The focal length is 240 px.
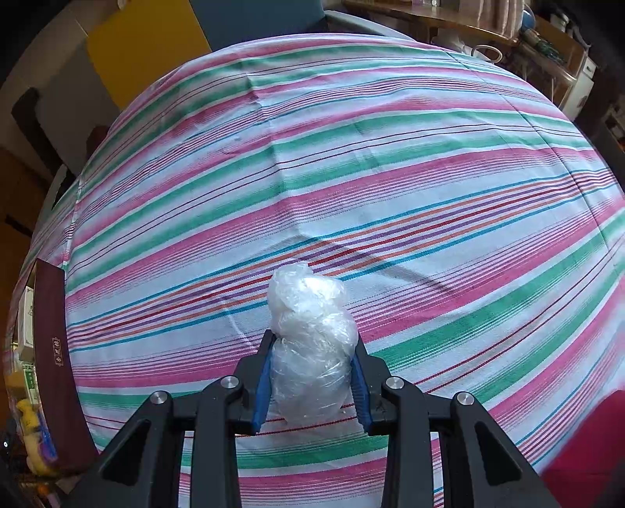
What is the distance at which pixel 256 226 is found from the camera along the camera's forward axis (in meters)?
0.165

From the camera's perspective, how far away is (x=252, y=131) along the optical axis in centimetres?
20.2

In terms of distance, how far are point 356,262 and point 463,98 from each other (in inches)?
9.95

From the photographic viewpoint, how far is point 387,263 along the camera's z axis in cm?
14.1

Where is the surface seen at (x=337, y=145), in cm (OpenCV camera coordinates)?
(2.2, -10.6, 17.9)

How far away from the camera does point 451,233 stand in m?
0.140

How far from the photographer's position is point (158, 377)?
13.9 cm

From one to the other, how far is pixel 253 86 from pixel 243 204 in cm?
18.0

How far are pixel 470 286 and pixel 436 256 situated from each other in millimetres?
29

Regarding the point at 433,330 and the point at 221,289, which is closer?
the point at 433,330

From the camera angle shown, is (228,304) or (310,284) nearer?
(310,284)

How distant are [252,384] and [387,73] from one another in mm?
333

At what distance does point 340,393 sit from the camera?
92 millimetres

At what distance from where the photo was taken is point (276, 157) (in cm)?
18.4

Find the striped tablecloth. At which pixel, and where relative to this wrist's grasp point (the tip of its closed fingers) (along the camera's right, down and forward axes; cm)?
[391, 176], offset (5.9, -10.8, 3.2)

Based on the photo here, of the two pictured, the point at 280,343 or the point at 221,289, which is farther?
the point at 221,289

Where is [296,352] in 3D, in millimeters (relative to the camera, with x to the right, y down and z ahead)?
(-6, 31, 92)

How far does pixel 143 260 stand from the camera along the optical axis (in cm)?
17.5
